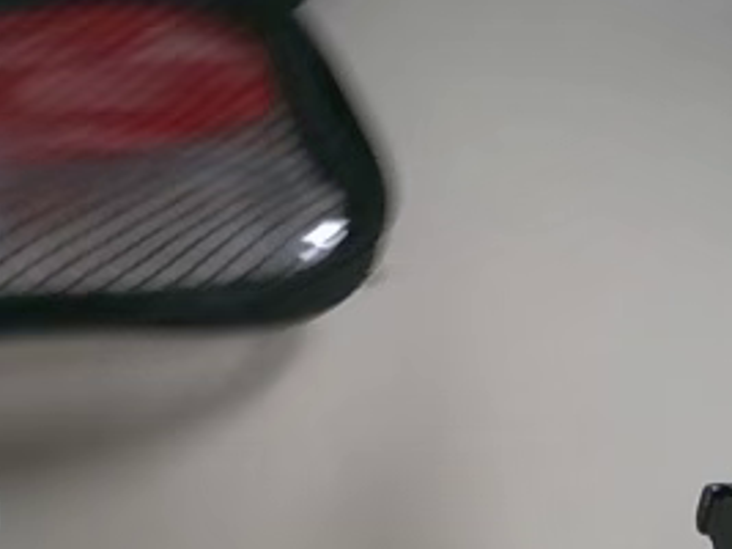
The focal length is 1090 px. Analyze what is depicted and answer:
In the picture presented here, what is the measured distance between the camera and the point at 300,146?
0.695 ft

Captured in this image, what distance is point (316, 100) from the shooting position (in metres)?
0.218

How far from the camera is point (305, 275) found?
0.595 ft

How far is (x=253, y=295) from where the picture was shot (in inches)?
6.89

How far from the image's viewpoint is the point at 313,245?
0.189 metres
